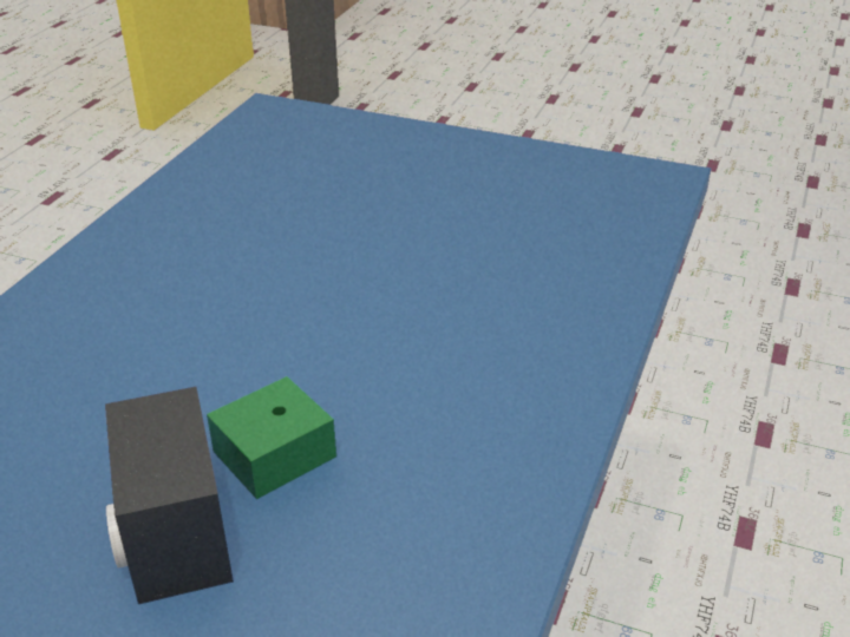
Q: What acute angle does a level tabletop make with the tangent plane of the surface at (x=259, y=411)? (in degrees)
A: 0
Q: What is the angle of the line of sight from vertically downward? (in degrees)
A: 54
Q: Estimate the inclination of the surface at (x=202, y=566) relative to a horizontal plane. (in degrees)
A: 90
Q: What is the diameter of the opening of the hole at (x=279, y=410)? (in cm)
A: 1.0
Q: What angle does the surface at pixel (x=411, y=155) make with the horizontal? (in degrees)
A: 0
